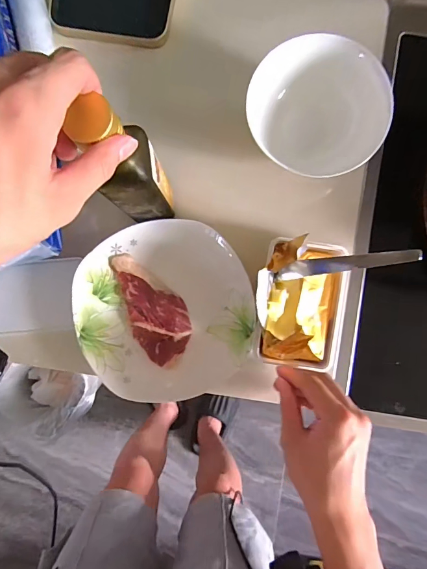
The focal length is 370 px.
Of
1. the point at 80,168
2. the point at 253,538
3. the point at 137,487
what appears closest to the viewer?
the point at 80,168

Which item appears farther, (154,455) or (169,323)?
(154,455)

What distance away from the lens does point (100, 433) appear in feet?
4.272

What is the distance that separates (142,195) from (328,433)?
257mm

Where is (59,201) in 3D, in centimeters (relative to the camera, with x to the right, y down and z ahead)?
(-8.0, -4.3, 19.2)

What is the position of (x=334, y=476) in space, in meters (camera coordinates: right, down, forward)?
(0.100, 0.158, 0.306)

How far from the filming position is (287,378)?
1.239ft

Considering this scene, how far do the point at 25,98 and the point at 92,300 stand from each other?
0.275m

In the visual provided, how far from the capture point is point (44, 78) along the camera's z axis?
0.171 m

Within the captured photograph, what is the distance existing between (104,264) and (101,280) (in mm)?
20

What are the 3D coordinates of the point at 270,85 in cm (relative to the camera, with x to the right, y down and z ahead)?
(5.6, -19.6, 36.5)

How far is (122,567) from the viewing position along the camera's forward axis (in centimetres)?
53.2

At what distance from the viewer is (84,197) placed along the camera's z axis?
0.676ft

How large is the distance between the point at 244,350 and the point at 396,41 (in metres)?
0.400

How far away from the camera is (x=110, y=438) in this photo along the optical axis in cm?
130.5

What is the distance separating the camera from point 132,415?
130.5 centimetres

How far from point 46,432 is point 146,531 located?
503mm

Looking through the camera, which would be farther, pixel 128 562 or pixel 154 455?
pixel 154 455

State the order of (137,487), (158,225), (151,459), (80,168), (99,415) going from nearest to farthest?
(80,168)
(158,225)
(137,487)
(151,459)
(99,415)

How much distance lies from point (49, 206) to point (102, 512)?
592 millimetres

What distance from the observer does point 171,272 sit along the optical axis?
42.3 cm

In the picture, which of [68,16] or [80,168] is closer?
[80,168]

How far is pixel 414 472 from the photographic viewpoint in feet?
4.154
